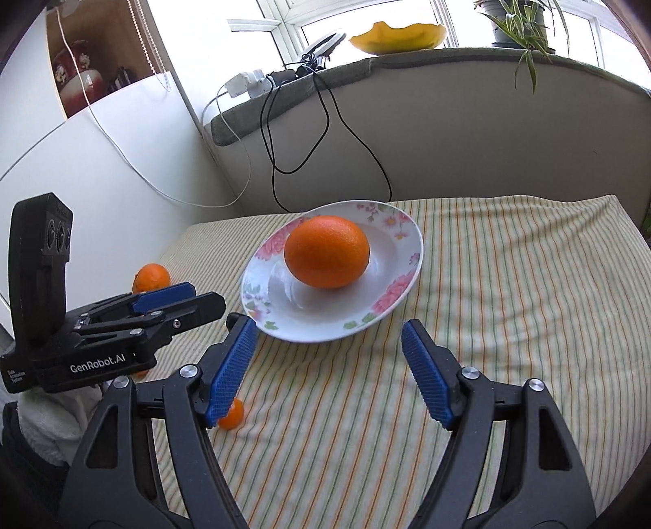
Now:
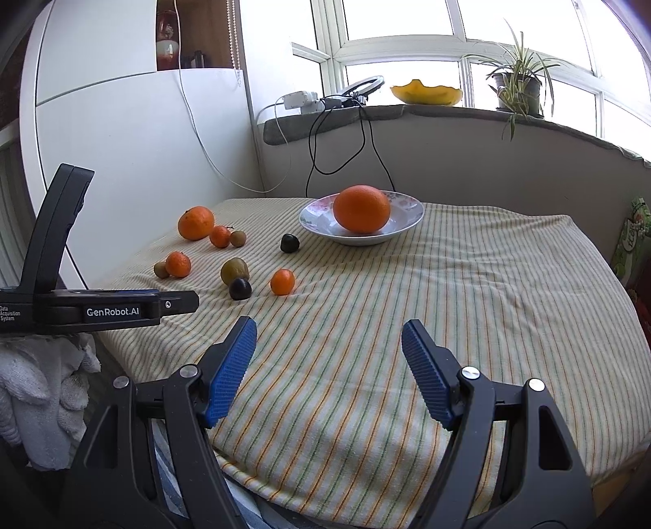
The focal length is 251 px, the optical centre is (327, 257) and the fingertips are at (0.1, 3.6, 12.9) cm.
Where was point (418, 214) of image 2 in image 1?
[415, 254]
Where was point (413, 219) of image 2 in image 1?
[406, 266]
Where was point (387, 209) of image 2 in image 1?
[362, 250]
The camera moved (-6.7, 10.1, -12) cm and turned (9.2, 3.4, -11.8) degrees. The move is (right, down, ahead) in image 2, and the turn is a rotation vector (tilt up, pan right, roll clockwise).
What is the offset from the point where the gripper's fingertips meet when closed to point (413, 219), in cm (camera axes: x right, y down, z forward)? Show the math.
Same point in image 1: (406, 266)
Lens distortion: small
With the camera's turn undone = (406, 266) rotated by (-9.2, -3.4, 11.8) degrees = (384, 321)
Shift in y = 321 - 219 = 102 px
Pixels from centre = 321 - 257 = 64 px
Depth = (focal length * move down - pixels from centre * move ahead) / shift = (251 * 10.1 - 64 * (-12)) / 102 = (2535.1 - (-768)) / 102 = 3303.1 / 102 = 32.4 cm
Right of the camera ≈ 11.8 cm
Down from the camera ≈ -5.1 cm
From the fingertips = (right, down, depth) - fingertips = (11.8, -5.1, 32.4) - (0.1, 3.6, 12.9) = (11.7, -8.7, 19.5) cm
Between the fingers? no
